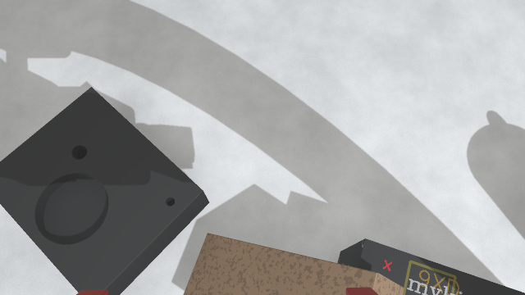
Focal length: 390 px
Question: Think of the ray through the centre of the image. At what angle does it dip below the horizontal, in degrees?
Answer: 69°

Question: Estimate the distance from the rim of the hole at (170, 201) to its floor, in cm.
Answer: 1.1cm

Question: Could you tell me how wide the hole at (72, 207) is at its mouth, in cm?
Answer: 5.3cm

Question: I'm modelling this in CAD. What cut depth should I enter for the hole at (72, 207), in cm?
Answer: 1.2cm

